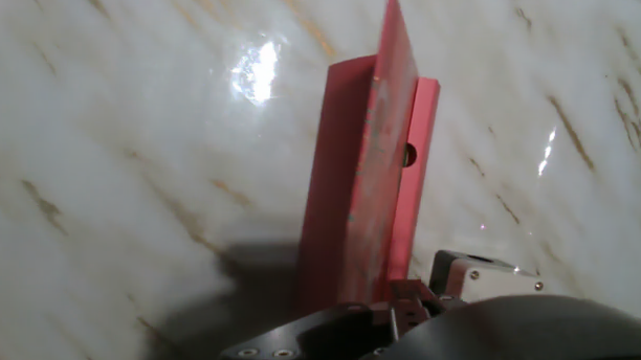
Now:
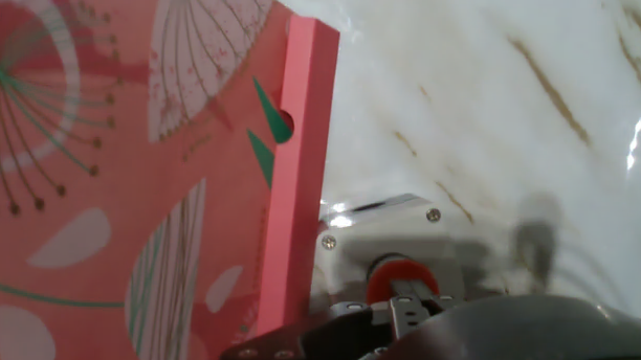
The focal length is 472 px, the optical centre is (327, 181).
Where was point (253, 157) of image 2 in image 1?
[397, 177]
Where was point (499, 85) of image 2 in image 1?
[540, 128]
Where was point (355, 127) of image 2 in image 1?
[444, 154]
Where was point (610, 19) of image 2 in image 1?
[610, 86]
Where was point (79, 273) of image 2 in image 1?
[366, 253]
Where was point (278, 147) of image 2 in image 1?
[403, 169]
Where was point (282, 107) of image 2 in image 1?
[408, 140]
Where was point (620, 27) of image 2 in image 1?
[616, 92]
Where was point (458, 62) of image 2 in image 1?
[514, 111]
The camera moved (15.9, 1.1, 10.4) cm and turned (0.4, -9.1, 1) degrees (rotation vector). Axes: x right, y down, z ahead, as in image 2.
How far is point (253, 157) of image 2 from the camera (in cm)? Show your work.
In image 1: (397, 177)
Lens distortion: small
Without the rotation = (397, 177) rotated by (-0.4, 9.1, -1) degrees = (476, 178)
Parallax in x = 476 − 253 = 223 px
Pixels from centre = 476 − 327 = 149 px
Depth = (focal length × move right − pixels from centre × move ahead) / parallax = (472 × 15.9 − 149 × 10.4) / 223 = (7504.8 − 1549.6) / 223 = 5955.2 / 223 = 26.7 cm
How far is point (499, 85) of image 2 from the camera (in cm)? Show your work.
In image 1: (540, 128)
Lens distortion: small
Without the rotation = (540, 128) rotated by (-0.4, 9.1, -1) degrees = (637, 122)
Parallax in x = 637 − 499 = 138 px
Pixels from centre = 637 − 327 = 310 px
Depth = (focal length × move right − pixels from centre × move ahead) / parallax = (472 × 15.9 − 310 × 10.4) / 138 = (7504.8 − 3224) / 138 = 4280.8 / 138 = 31.0 cm
